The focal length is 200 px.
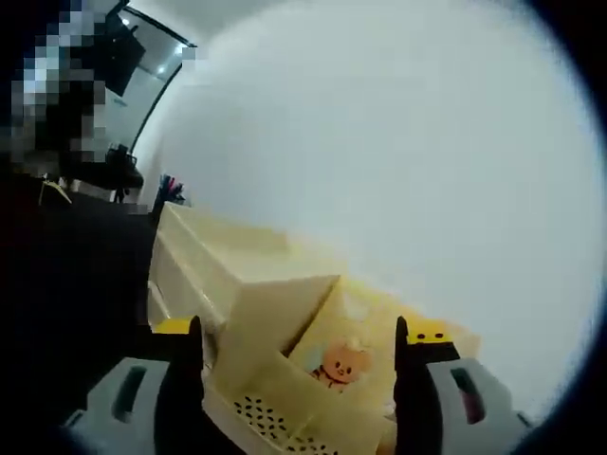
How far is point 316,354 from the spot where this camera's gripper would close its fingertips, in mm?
83

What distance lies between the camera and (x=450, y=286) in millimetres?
202

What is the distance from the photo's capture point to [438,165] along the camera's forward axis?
0.23 m

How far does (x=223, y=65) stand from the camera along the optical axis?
0.71m

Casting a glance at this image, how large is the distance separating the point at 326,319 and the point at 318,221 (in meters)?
0.17

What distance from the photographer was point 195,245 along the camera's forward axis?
0.12 metres

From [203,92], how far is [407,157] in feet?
3.12

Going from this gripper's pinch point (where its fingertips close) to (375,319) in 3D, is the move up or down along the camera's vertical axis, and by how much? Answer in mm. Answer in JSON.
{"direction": "down", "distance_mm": 36}

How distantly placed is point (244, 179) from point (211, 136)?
27.4 cm

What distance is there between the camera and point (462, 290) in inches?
7.57

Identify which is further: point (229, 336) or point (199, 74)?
point (199, 74)

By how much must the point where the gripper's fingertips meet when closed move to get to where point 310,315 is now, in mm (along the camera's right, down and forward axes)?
(-2, 35, 64)

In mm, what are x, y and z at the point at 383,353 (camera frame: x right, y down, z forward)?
(78, 119, 151)

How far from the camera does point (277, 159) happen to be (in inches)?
15.01

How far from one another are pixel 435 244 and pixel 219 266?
253mm

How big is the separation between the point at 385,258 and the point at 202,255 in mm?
228

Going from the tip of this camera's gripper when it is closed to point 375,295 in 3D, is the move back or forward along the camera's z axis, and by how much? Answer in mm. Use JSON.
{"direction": "forward", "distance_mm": 60}

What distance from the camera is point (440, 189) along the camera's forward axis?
8.94 inches

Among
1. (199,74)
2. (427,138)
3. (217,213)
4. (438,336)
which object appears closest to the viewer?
(438,336)

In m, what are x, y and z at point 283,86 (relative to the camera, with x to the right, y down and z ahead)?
(-0.046, -0.358, 0.422)

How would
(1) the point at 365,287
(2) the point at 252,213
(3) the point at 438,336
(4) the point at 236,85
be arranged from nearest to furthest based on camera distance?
(3) the point at 438,336 < (1) the point at 365,287 < (2) the point at 252,213 < (4) the point at 236,85

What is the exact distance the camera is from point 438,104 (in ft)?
0.76

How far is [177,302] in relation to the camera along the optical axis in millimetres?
132

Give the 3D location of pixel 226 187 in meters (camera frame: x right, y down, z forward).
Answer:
(-0.180, -0.095, 0.454)

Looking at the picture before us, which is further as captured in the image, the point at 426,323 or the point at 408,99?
the point at 408,99

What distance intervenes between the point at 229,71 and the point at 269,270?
0.92 meters

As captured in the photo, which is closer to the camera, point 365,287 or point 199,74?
point 365,287
